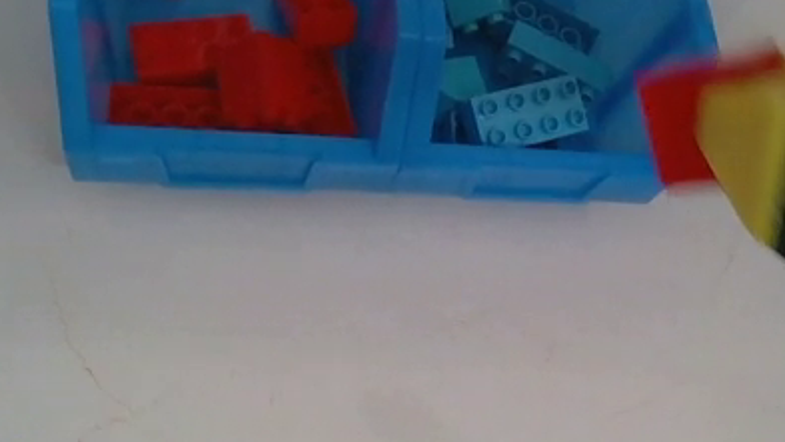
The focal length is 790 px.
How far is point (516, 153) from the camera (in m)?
0.400
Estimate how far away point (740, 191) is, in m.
0.180
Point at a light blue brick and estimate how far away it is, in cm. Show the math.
Pixel: (534, 115)
Opposite edges: (519, 86), (533, 144)
Size in the image = sqrt((533 - 519)**2 + (144 - 86)**2) = 60 px
Physical size ~ 3.1 cm
Distance = focal length * physical size / size in the image = 790 * 3.1 / 60 = 40.8 cm
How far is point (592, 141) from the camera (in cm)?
47.7
